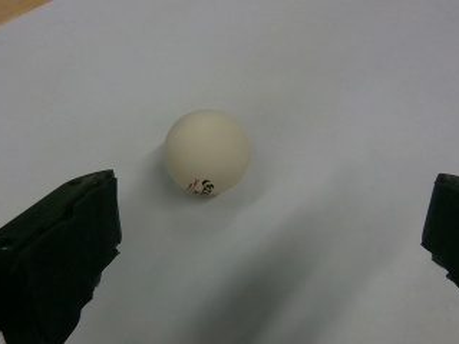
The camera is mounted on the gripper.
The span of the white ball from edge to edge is 3.7 cm.
